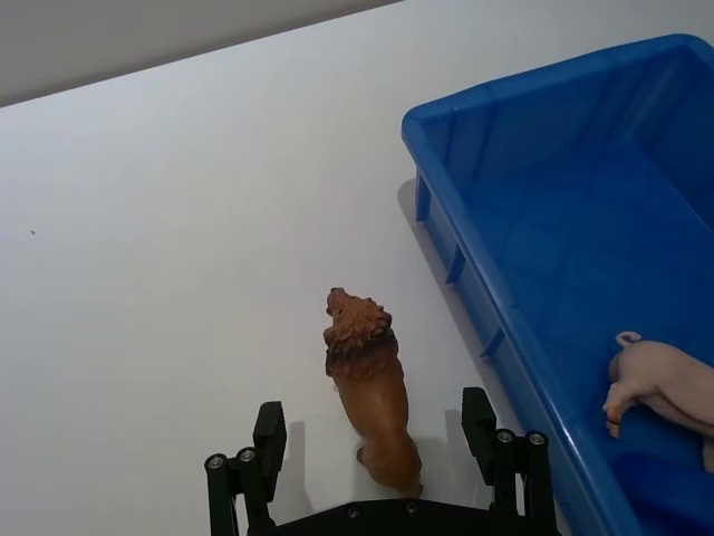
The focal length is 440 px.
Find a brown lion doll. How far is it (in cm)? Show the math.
Pixel: (363, 365)
Opposite edges: (349, 295), (387, 486)
Apparent span = sqrt((387 - 349)**2 + (486 - 295)**2) = 195 px
True span ~ 7.5 cm
Distance = focal length * true span / apparent span = 440 * 7.5 / 195 = 16.9 cm
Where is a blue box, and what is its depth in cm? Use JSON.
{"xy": [566, 178], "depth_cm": 27.9}
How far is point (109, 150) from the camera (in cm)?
31.0
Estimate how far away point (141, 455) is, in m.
0.22
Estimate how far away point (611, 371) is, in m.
0.22
